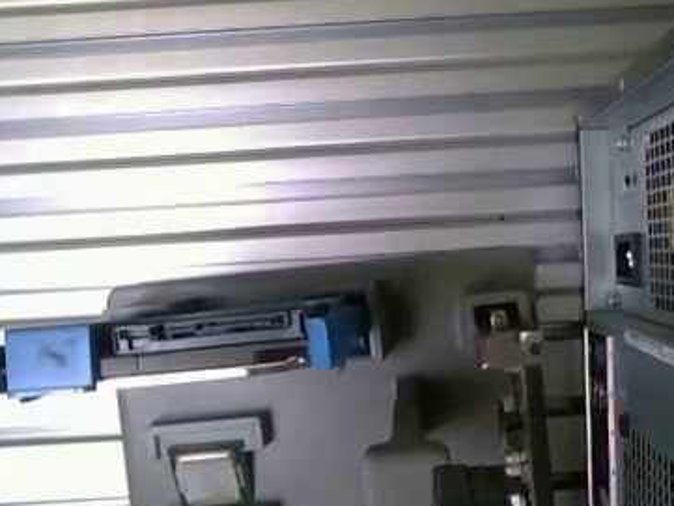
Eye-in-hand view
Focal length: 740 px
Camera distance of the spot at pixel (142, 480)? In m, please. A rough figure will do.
around 0.38 m
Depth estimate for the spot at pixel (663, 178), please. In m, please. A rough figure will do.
around 0.28 m
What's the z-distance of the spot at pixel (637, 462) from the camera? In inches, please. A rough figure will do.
around 11 in
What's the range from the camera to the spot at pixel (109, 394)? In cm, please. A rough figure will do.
around 39 cm
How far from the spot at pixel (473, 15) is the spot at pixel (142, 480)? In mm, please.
around 290 mm
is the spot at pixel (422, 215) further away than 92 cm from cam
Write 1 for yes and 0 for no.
0
